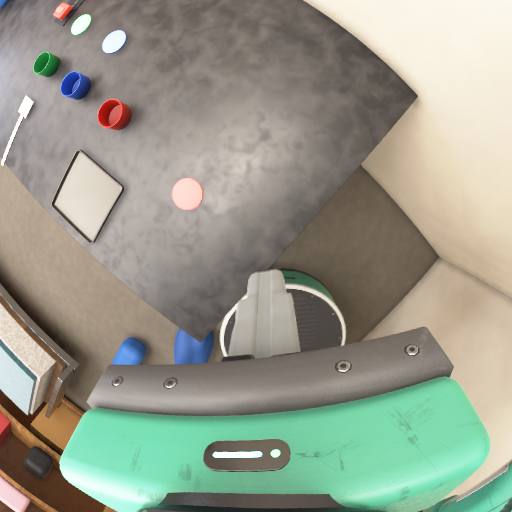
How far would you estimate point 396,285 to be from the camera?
133.9cm

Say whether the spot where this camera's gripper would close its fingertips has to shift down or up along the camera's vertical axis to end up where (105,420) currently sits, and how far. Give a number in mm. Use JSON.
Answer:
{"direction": "down", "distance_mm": 29}

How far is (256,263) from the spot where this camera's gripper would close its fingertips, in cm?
37.4

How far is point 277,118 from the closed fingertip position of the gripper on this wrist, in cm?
40.4

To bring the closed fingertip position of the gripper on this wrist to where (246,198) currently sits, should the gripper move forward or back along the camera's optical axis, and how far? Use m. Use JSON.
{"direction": "forward", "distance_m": 0.337}

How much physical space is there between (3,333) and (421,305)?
8.018 ft

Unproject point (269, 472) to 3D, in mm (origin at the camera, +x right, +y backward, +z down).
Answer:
(3, -41, 44)

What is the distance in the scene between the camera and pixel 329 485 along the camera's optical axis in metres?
0.04

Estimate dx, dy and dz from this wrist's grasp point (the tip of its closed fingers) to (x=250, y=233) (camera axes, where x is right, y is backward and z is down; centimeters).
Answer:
(-1.8, -35.7, -6.2)

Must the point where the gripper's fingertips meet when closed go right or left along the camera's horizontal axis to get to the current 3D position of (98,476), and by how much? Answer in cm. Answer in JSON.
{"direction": "left", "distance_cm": 4.6}

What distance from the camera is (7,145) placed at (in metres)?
0.46

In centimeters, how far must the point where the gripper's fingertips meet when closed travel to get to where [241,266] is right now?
37.8

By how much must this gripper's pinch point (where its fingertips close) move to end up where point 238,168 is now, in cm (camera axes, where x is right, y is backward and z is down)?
(-4.1, -32.1, -18.4)

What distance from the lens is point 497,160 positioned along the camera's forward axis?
35.8 cm

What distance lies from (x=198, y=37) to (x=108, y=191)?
0.38 metres

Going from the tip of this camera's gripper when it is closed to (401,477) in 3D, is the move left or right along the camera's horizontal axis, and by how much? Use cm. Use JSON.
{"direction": "right", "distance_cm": 2.0}

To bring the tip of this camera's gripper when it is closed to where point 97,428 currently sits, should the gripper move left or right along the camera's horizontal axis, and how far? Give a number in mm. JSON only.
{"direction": "left", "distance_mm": 52}

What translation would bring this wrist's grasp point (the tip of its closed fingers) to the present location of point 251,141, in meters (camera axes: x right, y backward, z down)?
(-0.016, -0.306, -0.234)

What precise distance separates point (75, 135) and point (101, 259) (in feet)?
0.98

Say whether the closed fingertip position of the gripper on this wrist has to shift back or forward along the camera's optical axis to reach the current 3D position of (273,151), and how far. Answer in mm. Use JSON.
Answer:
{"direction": "forward", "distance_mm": 310}
